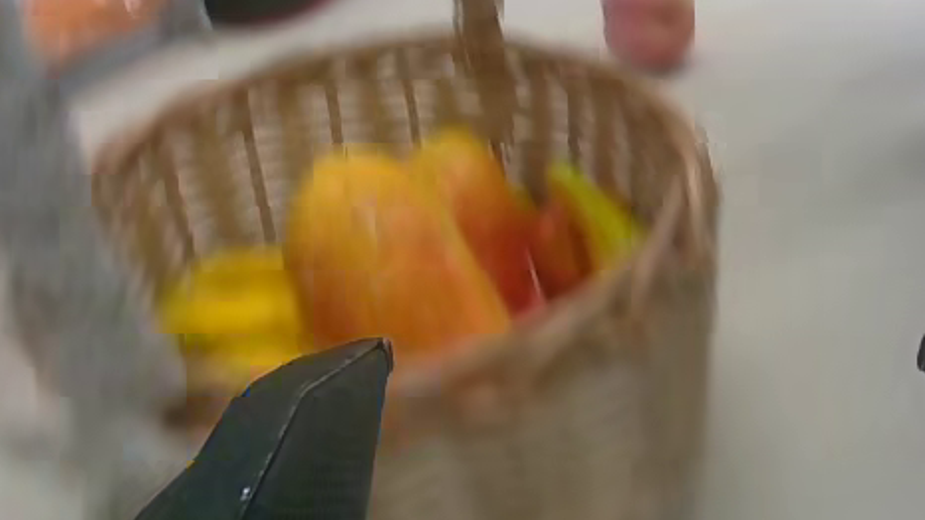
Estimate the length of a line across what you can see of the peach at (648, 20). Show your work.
Actual span ≈ 5.5 cm
Opposite edges: (604, 20), (693, 20)
Span in the image = 693 - 604 = 89 px
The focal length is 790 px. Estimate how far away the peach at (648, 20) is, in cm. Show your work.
Distance from the camera = focal length · actual span / span in the image = 790 · 5.5 / 89 = 48.8 cm
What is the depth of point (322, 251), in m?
0.202
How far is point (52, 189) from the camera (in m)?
0.122
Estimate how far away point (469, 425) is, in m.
0.160
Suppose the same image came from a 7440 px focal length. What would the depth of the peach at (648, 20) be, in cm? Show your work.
Distance from the camera = focal length · actual span / span in the image = 7440 · 5.5 / 89 = 459.8 cm
